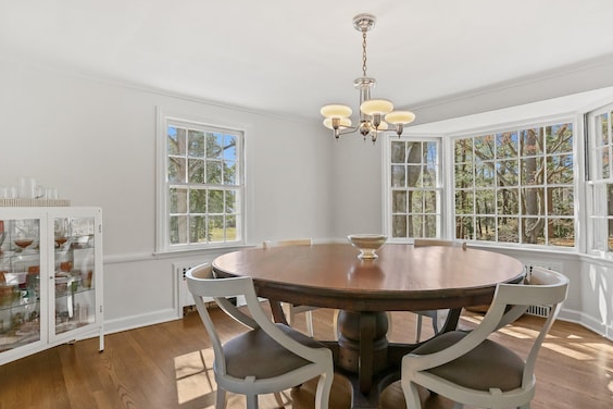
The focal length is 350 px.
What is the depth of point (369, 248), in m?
2.098
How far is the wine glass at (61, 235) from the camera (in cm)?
276.4
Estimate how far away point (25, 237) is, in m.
2.547
